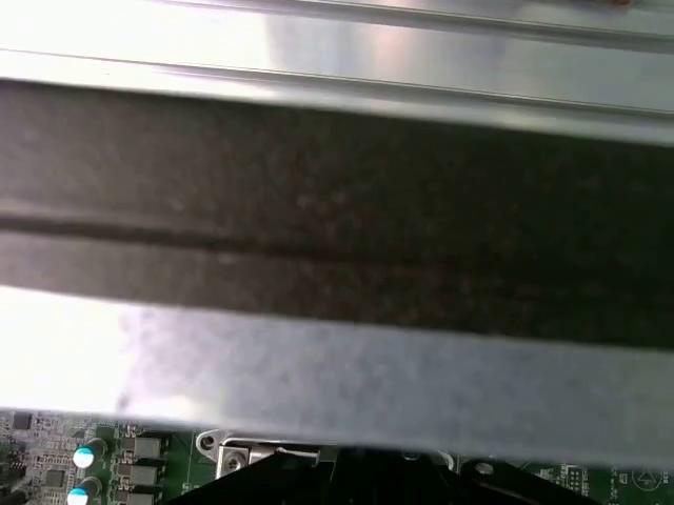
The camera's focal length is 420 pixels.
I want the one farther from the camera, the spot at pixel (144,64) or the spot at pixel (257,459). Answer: The spot at pixel (144,64)
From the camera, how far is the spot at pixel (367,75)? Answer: ~20.6 centimeters
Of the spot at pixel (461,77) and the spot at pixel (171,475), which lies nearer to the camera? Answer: The spot at pixel (171,475)
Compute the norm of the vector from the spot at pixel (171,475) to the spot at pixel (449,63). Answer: ~22.5 centimeters
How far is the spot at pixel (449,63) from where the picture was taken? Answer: ~20.7 centimeters
